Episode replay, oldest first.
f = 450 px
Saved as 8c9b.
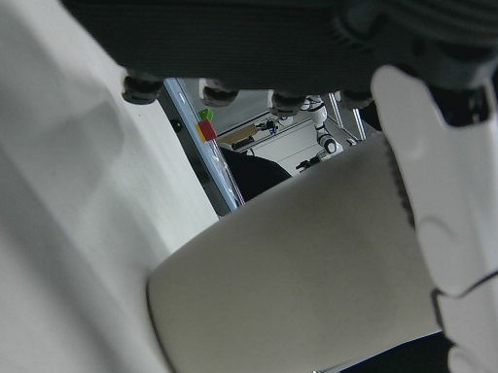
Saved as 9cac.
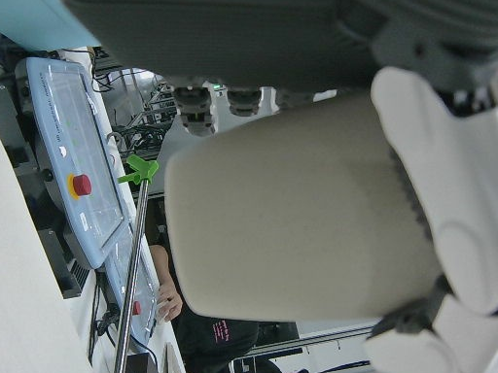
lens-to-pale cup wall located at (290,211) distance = 11 centimeters
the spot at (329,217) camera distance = 11 centimeters
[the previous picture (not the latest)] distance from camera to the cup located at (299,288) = 13 centimeters
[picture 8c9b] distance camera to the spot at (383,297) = 13 centimeters
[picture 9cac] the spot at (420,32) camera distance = 7 centimeters
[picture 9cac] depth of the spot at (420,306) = 10 centimeters
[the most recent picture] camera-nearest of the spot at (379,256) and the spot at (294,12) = the spot at (294,12)
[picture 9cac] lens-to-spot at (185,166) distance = 12 centimeters
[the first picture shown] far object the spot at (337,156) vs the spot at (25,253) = the spot at (337,156)
